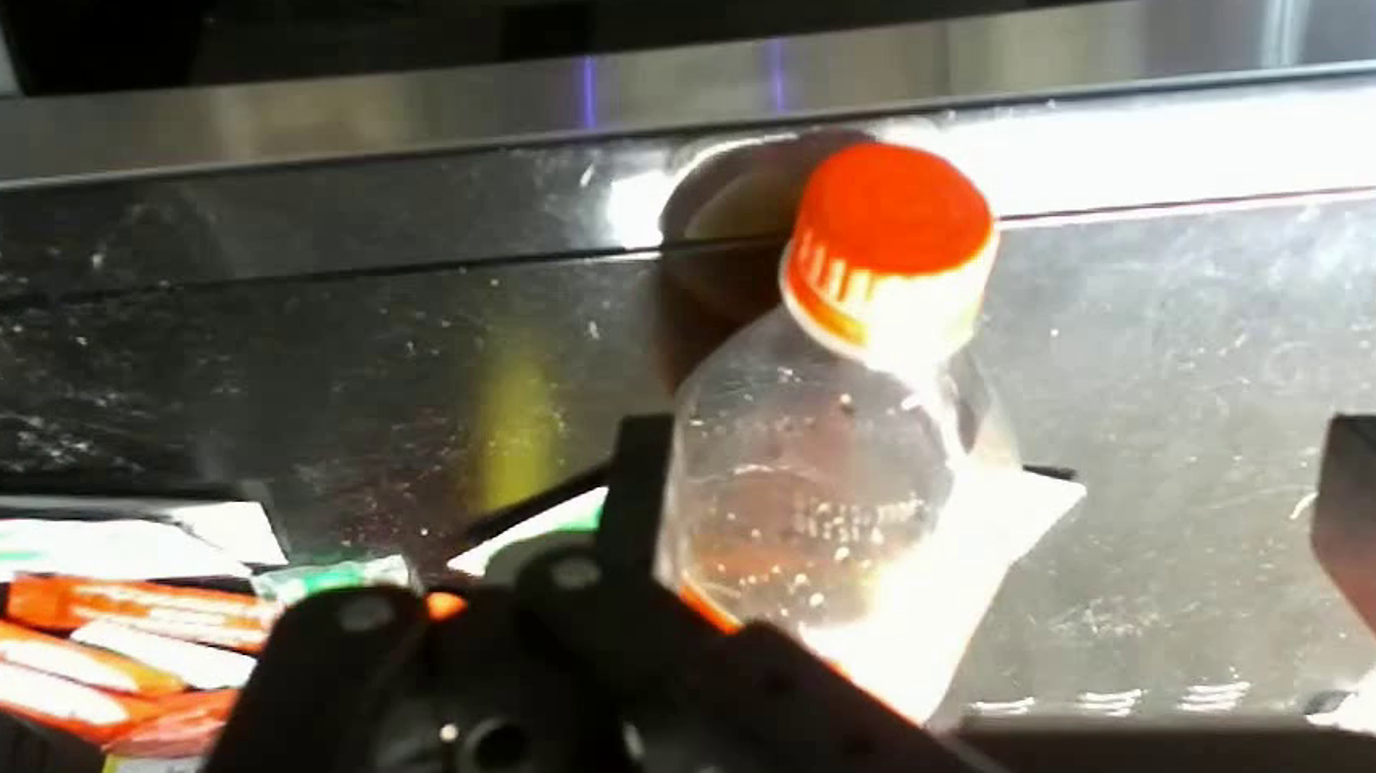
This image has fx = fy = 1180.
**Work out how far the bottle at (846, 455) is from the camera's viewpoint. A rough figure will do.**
The bottle at (846, 455) sits about 8 inches away.

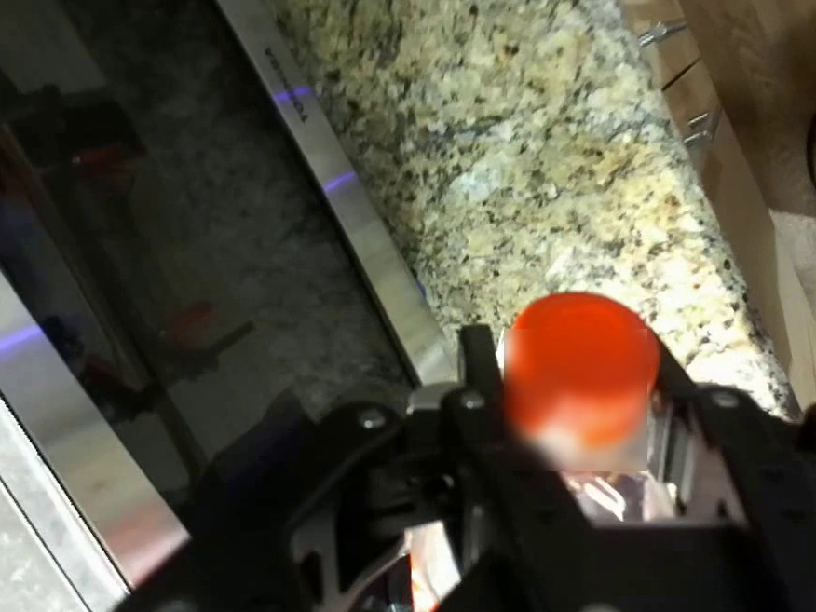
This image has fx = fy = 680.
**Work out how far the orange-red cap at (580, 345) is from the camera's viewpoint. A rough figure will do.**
The orange-red cap at (580, 345) sits about 6 inches away.

